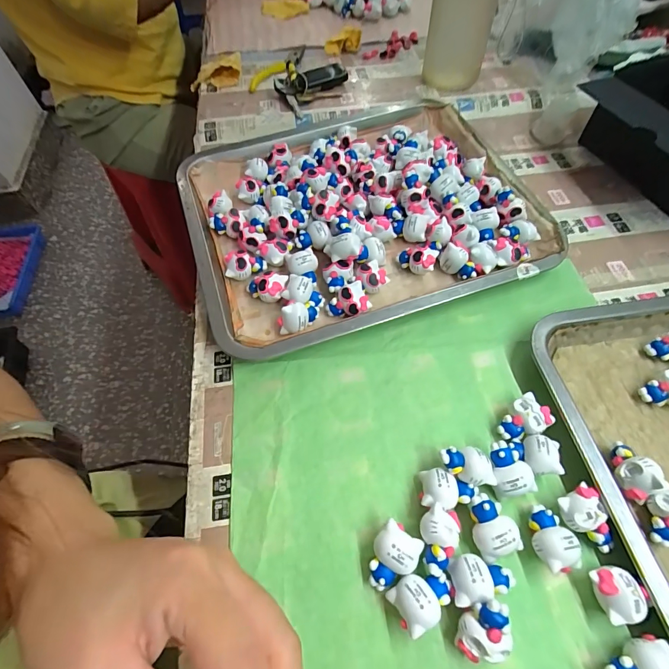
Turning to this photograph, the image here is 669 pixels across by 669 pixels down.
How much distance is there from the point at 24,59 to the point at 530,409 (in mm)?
2778

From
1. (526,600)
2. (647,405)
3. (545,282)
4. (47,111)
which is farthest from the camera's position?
(47,111)

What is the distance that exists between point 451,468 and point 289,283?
0.184 m

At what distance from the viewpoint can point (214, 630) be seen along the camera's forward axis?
0.397 ft

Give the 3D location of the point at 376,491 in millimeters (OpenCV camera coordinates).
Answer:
(27, 101, 250)

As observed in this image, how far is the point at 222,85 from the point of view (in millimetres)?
499

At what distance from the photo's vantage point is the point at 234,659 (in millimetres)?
117

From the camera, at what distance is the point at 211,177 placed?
41.0 centimetres

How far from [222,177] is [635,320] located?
405 millimetres

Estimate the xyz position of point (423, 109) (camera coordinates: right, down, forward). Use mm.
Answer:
(101, -258, 443)

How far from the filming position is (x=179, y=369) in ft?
3.772

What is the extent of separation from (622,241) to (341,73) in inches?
14.40

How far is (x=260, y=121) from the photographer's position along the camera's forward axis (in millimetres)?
445

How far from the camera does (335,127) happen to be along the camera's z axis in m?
0.420

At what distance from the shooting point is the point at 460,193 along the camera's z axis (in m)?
0.366

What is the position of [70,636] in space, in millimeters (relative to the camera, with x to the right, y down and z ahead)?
(-85, 97, 124)

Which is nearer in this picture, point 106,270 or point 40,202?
point 106,270

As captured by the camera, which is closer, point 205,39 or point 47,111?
point 205,39

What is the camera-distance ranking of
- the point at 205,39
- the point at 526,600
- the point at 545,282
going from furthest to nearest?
the point at 205,39, the point at 545,282, the point at 526,600

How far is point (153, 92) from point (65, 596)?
0.895m

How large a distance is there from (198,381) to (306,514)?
12.7cm

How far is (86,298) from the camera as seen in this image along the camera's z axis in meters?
1.346

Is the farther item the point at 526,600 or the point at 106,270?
the point at 106,270
